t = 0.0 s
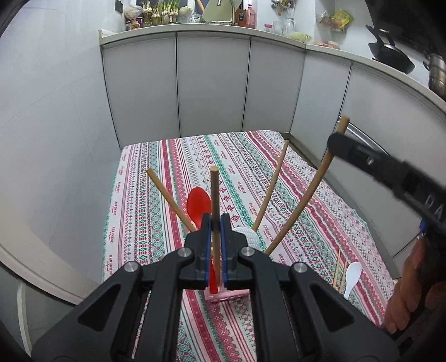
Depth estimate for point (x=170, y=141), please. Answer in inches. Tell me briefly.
Looks like 22.1 inches.
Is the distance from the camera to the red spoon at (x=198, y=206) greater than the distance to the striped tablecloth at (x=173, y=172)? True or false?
false
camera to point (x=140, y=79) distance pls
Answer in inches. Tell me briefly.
Looks like 28.1 inches.
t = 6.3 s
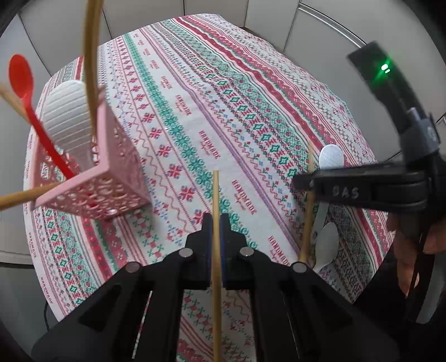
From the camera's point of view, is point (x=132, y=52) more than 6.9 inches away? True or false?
true
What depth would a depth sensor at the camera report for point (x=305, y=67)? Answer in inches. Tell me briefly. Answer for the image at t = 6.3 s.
I'd estimate 26.1 inches.
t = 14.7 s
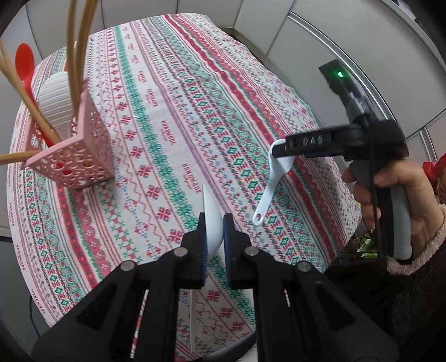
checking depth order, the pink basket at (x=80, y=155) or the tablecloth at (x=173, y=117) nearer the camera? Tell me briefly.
Pretty sure it's the pink basket.
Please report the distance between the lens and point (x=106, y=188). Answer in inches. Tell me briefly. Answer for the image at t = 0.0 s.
It's about 26.5 inches away.
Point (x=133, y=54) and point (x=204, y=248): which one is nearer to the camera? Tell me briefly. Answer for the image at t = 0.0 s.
Looks like point (x=204, y=248).
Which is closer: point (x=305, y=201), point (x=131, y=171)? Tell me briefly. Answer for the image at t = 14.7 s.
The nearer one is point (x=131, y=171).
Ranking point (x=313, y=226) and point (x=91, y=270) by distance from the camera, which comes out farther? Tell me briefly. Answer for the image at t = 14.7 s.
Probably point (x=313, y=226).
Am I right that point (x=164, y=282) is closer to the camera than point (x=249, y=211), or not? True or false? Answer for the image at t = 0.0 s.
true
